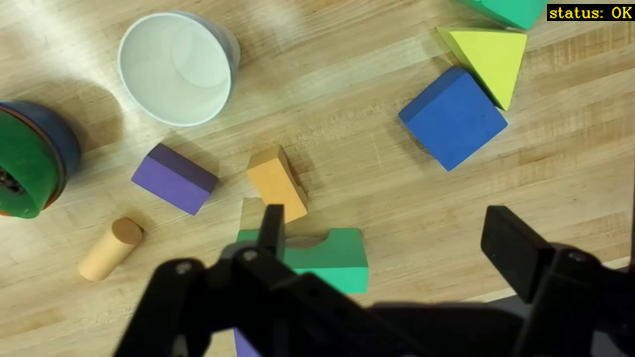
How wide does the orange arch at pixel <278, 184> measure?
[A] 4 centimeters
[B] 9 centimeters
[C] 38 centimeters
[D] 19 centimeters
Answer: A
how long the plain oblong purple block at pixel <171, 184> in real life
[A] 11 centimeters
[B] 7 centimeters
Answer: B
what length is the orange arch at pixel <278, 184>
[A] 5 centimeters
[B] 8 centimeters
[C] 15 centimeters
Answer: B
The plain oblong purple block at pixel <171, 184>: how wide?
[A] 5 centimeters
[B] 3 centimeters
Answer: A
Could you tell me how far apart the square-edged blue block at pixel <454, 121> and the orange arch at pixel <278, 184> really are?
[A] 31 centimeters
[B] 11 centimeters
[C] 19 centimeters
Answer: C
